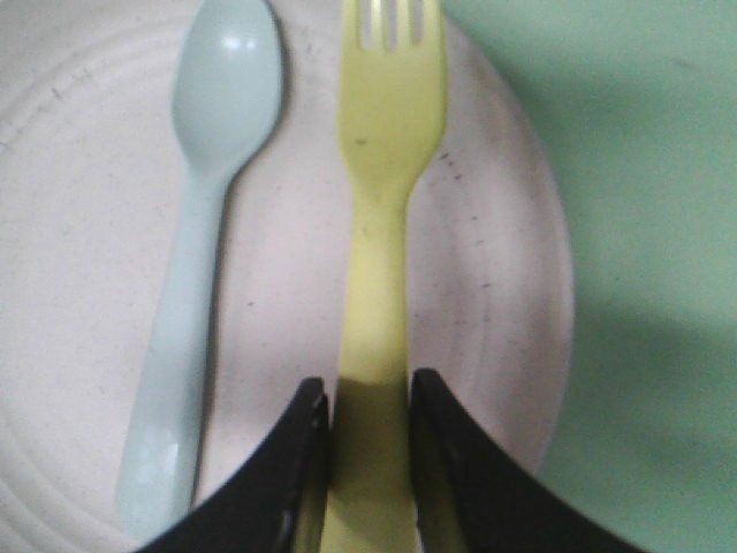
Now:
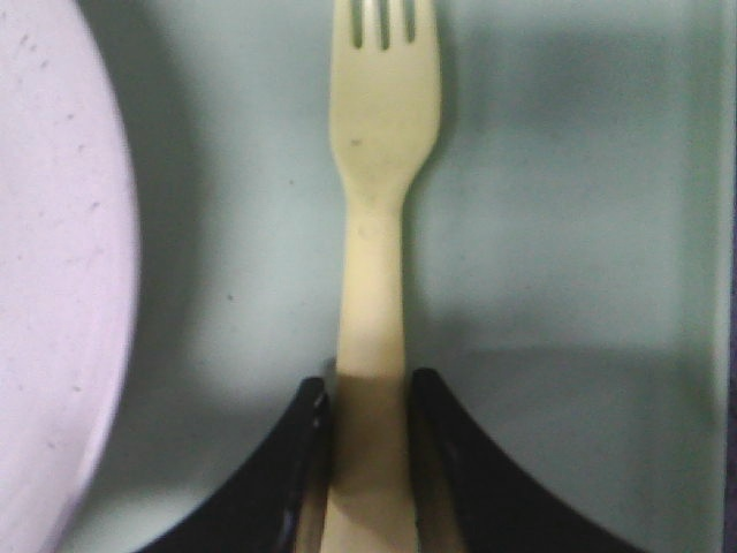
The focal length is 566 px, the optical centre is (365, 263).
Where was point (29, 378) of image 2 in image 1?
hidden
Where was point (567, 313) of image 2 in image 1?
out of view
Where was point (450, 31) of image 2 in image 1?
out of view
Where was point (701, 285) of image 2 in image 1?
out of view
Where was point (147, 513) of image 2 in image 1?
hidden
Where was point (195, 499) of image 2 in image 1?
hidden
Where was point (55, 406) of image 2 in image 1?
hidden
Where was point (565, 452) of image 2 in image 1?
out of view
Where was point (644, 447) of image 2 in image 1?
out of view
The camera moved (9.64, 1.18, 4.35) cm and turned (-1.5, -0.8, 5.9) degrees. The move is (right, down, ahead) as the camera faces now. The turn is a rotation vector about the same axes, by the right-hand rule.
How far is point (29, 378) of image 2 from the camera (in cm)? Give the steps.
Match in image 1: hidden, so can't triangulate
Estimated depth ≈ 12.7 cm
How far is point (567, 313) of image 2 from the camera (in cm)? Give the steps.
Match in image 1: out of view, so can't triangulate
Estimated depth ≈ 12.6 cm
